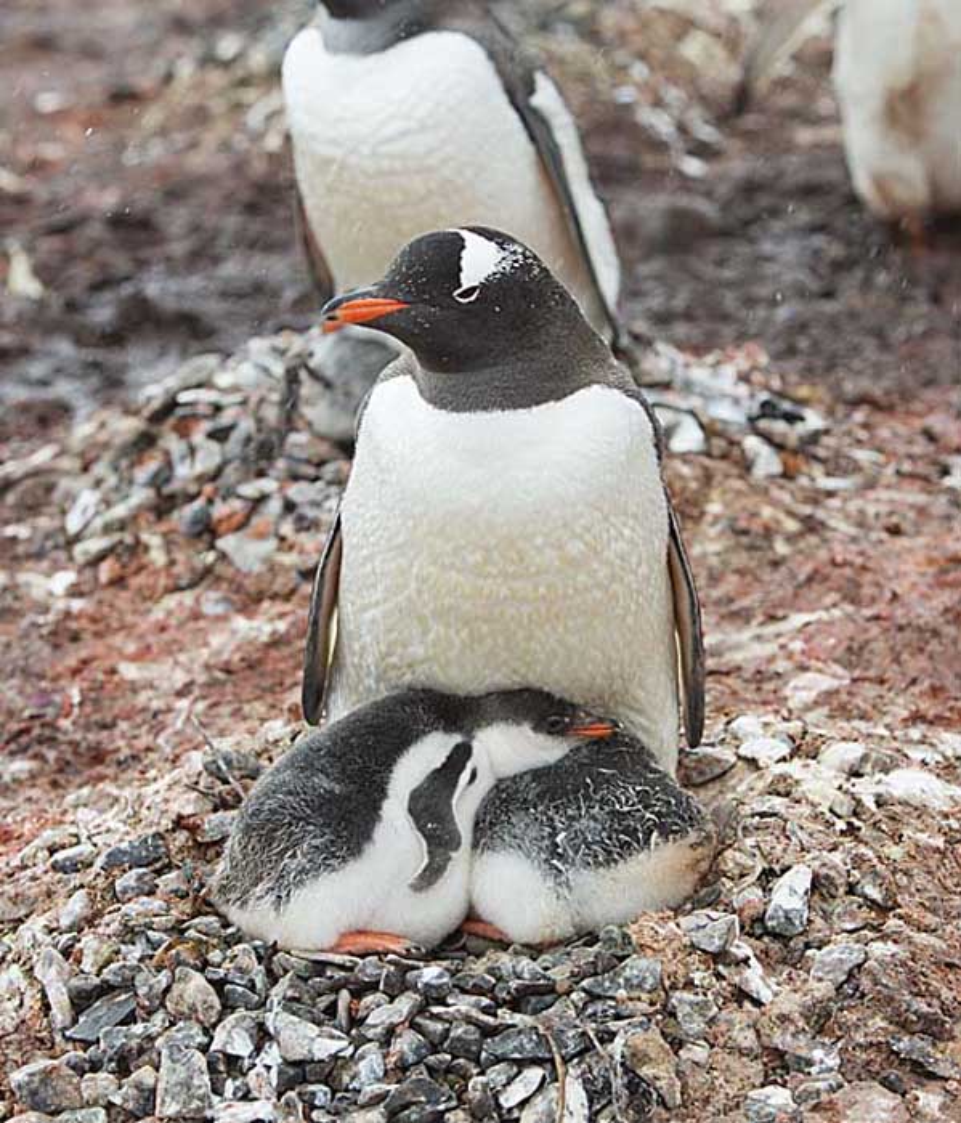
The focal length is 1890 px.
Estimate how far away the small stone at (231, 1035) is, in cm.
277.9
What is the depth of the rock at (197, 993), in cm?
284.2
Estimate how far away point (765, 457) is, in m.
5.172
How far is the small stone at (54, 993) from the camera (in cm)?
293.8
